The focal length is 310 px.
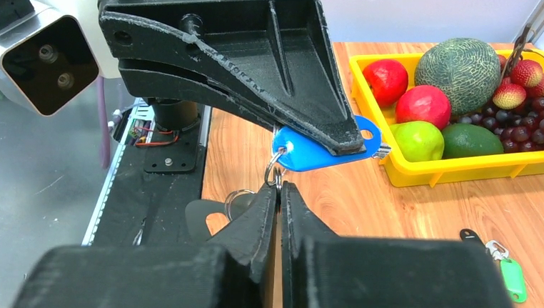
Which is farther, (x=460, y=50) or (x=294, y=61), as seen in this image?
(x=460, y=50)

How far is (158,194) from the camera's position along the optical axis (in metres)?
0.406

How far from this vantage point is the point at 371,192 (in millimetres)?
417

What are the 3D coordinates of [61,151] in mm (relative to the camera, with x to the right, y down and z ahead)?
(-309, -4, 454)

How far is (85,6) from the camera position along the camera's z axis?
0.490 feet

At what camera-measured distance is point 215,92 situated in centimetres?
15.1

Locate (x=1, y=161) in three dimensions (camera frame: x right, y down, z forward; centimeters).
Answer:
(-38.4, 1.1, 44.0)

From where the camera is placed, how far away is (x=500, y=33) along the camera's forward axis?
0.709 m

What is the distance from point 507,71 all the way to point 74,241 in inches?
25.38

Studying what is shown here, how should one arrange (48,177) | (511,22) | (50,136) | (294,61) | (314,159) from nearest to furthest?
(314,159) < (294,61) < (48,177) < (50,136) < (511,22)

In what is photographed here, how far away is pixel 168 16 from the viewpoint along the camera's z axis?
0.139m

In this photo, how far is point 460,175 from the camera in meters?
0.411

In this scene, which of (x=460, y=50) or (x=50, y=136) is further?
(x=50, y=136)

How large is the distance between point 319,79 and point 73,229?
373mm

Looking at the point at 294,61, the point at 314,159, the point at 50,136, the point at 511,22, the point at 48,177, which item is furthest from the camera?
the point at 511,22

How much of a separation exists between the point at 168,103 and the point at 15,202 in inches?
9.08

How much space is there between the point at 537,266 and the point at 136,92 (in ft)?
1.517

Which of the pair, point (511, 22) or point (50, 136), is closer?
point (50, 136)

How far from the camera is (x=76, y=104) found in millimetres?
518

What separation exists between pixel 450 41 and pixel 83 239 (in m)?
0.574

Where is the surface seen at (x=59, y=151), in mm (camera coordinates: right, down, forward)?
(-311, -3, 452)

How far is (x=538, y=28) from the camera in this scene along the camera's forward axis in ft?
2.246

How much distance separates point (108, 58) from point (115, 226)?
0.873 feet
